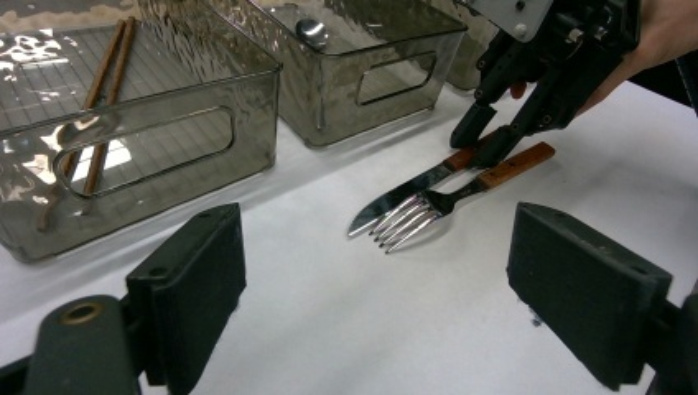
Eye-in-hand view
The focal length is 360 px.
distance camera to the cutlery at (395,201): 248 millimeters
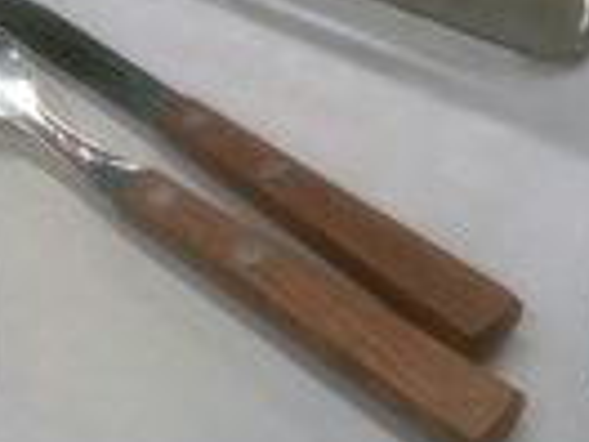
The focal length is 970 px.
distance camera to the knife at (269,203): 218 millimeters
